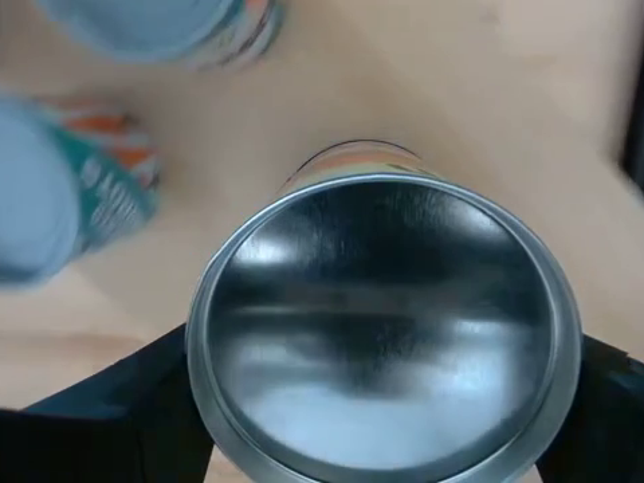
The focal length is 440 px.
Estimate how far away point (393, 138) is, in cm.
17.4
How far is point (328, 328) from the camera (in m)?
0.077
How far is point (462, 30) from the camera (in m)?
0.160
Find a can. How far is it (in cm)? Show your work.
Location: (28, 173)
Edge pixels: (19, 285), (33, 100)
Size in the image = √((33 − 19)² + (285 − 100)²) = 186 px
Real size ≈ 6.2 cm
Depth = focal length × real size / size in the image = 440 × 6.2 / 186 = 14.7 cm
